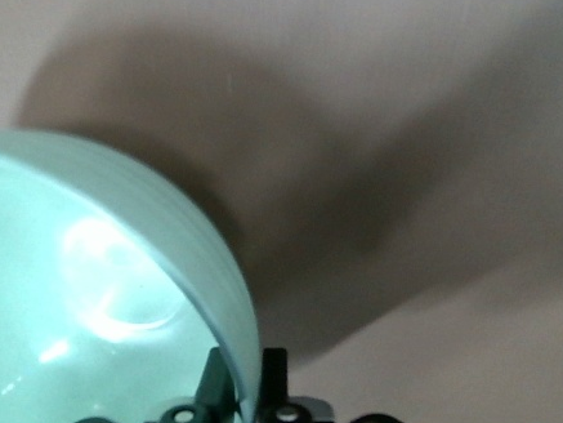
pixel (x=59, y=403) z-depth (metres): 0.171
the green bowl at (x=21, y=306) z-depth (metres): 0.171
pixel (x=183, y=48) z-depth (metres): 0.143
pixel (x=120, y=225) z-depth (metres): 0.109
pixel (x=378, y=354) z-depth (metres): 0.178
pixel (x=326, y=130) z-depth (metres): 0.144
